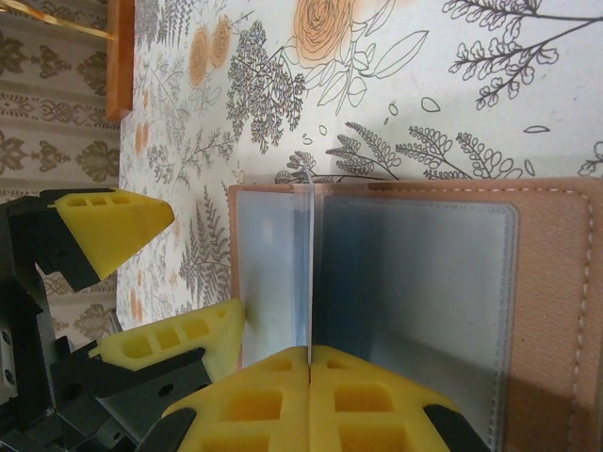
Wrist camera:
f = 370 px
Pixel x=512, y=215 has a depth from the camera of 0.075 m.
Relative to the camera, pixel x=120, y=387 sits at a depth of 0.121 m.
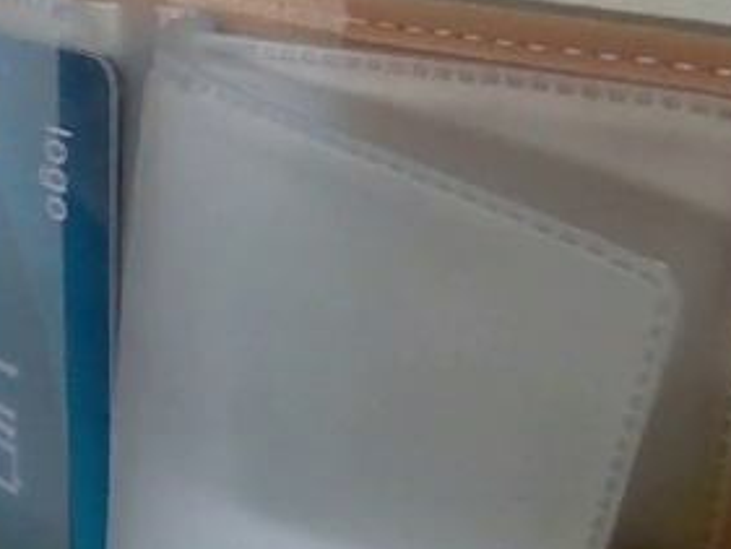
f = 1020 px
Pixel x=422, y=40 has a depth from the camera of 0.092 m.
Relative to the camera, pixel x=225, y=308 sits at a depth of 0.108 m.
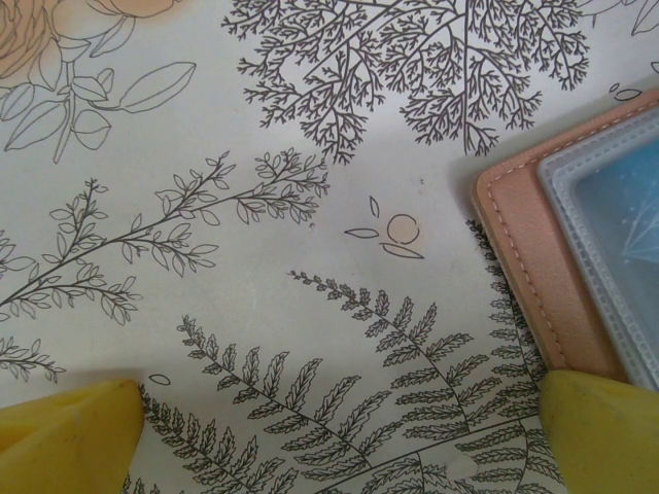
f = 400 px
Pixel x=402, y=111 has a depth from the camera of 0.095 m.
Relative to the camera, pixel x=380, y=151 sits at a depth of 0.095 m.
